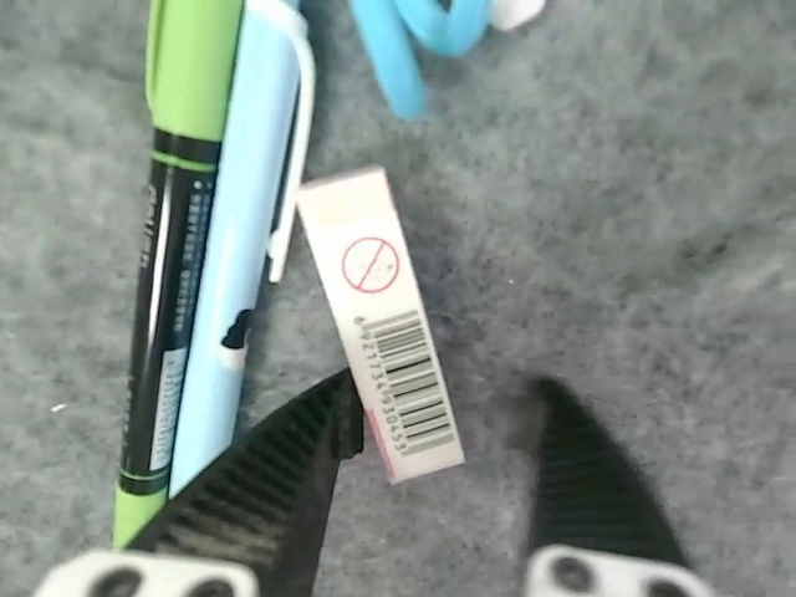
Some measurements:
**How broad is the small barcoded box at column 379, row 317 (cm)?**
Something like 1.7 centimeters.

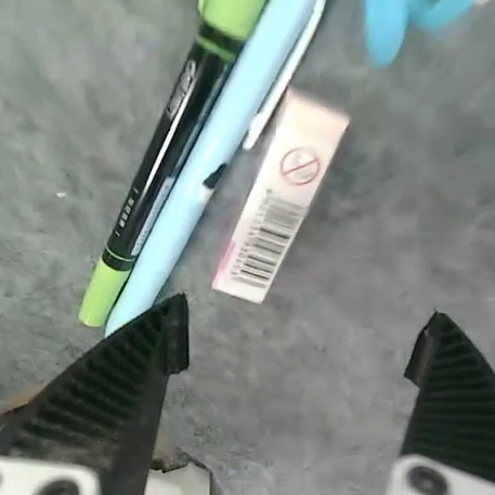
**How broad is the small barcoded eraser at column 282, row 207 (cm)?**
Something like 1.6 centimeters.

